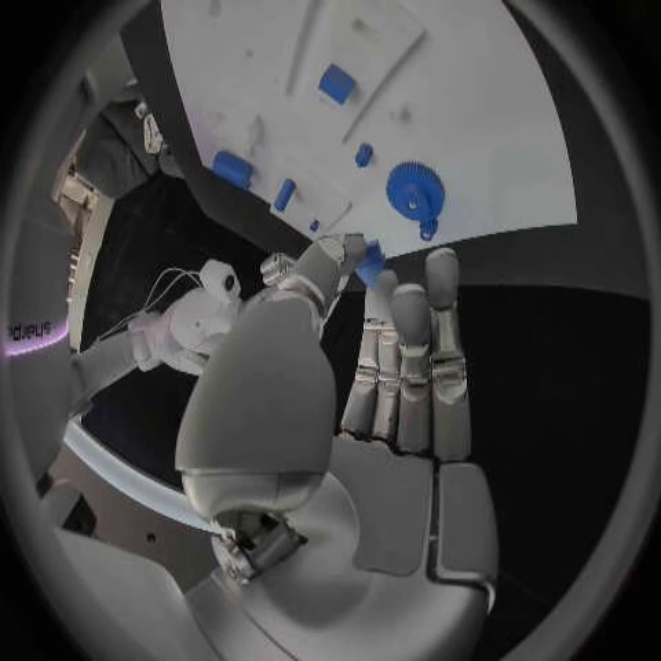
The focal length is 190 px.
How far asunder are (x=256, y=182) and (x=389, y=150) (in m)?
0.242

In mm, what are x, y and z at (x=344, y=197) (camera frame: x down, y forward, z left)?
(-144, 225, -14)

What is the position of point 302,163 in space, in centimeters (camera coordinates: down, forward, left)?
(-17.0, 19.5, 4.0)

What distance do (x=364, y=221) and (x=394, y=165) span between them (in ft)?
0.354

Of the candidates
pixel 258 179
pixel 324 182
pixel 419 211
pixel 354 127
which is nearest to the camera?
pixel 354 127

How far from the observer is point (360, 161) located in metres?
0.147

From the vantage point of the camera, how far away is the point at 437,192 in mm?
139

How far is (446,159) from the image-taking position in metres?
0.115

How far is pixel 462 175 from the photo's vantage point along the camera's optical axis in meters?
0.119

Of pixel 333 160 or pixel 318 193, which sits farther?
pixel 318 193

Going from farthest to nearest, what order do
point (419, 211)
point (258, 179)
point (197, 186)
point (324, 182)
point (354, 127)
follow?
point (197, 186), point (258, 179), point (324, 182), point (419, 211), point (354, 127)

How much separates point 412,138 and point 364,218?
5.44 inches

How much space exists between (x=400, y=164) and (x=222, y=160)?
250 millimetres

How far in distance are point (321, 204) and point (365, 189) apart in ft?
0.254

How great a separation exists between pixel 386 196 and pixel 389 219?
0.128 ft

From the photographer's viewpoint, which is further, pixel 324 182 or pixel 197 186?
pixel 197 186

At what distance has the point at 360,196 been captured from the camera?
0.701 feet

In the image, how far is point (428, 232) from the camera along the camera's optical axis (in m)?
0.181

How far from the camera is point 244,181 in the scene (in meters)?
0.233

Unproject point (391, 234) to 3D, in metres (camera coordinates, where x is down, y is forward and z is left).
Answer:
(-0.117, 0.257, -0.086)

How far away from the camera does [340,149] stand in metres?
0.159

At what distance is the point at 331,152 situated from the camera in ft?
0.547

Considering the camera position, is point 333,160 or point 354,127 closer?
point 354,127
